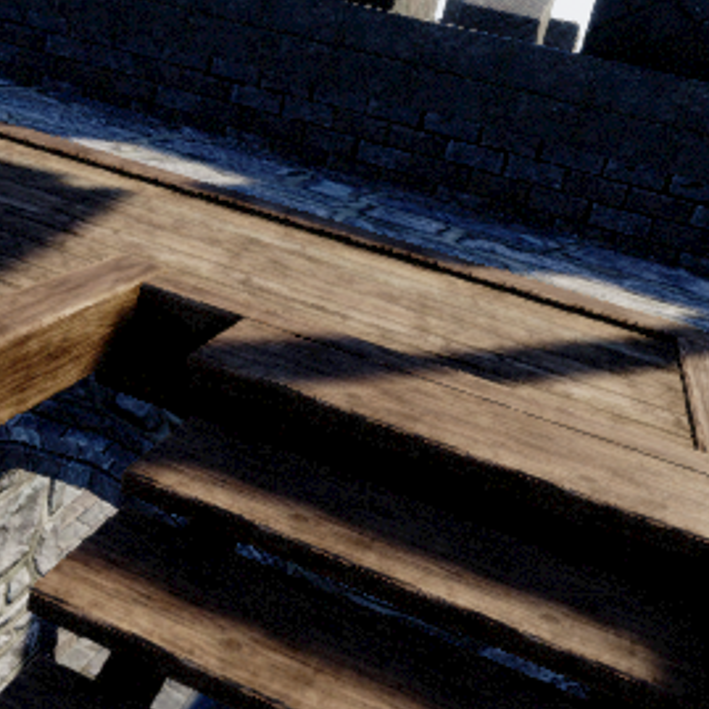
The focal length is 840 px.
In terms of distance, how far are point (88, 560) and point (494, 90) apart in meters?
3.99

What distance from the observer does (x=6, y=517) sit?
22.7ft

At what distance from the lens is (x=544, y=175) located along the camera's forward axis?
16.6 ft

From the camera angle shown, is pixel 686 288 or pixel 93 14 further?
pixel 93 14

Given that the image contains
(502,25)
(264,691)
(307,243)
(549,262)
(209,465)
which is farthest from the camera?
(502,25)

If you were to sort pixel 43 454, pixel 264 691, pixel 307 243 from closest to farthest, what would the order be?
pixel 264 691, pixel 307 243, pixel 43 454

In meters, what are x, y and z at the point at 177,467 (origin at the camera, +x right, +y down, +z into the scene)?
(-0.42, 0.26, 2.01)

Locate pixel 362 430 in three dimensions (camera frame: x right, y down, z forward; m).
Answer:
(0.02, 0.18, 2.07)

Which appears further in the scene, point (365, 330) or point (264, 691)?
point (365, 330)

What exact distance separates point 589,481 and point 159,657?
1031 mm

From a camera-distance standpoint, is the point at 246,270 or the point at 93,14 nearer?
the point at 246,270

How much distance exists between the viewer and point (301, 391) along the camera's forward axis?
2105 mm

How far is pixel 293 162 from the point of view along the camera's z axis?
17.3 ft

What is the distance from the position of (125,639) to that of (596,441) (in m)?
1.25

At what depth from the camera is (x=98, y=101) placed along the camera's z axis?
5766mm

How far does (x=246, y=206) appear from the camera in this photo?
12.6 ft

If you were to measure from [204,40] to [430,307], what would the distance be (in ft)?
10.5

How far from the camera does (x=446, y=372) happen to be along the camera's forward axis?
2.42 meters

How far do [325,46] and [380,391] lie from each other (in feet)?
11.9

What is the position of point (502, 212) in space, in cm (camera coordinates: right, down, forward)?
(91, -90, 521)

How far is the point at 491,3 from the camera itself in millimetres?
13692

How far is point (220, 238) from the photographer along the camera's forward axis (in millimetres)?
3396

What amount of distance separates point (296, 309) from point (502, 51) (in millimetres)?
2856
